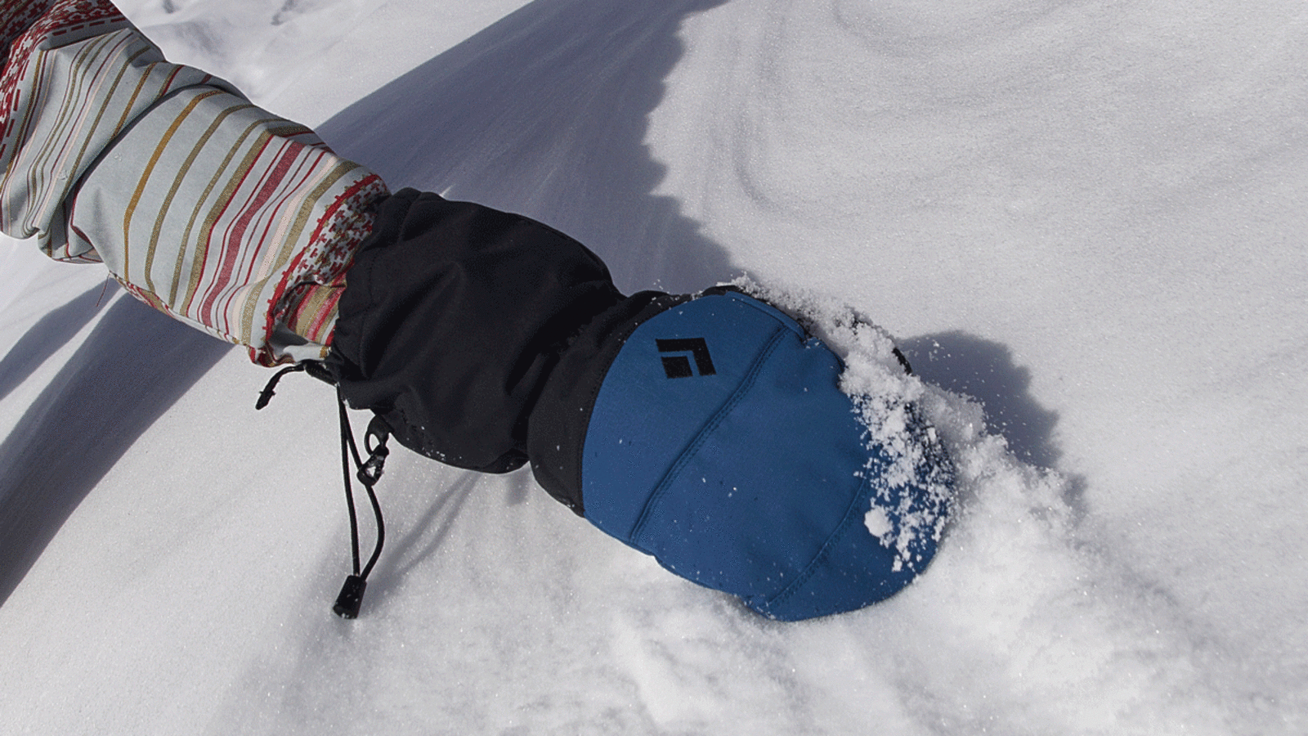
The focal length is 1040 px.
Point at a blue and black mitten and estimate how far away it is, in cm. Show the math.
Pixel: (640, 410)
Edge pixels: (352, 269), (933, 551)
Span in the image = sqrt((933 - 352)^2 + (551 - 269)^2) = 646 px
Physical span ≈ 29.8 cm
Depth = focal length * physical span / span in the image = 1040 * 29.8 / 646 = 48.0 cm
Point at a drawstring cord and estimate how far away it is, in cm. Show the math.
Pixel: (361, 473)
Edge pixels: (320, 363), (356, 617)
Span in the image = sqrt((356 - 320)^2 + (617 - 363)^2) = 257 px
Physical span ≈ 13.6 cm
Depth = focal length * physical span / span in the image = 1040 * 13.6 / 257 = 55.0 cm
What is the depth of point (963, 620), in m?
0.451
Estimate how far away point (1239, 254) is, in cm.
51.9
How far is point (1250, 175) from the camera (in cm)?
54.9
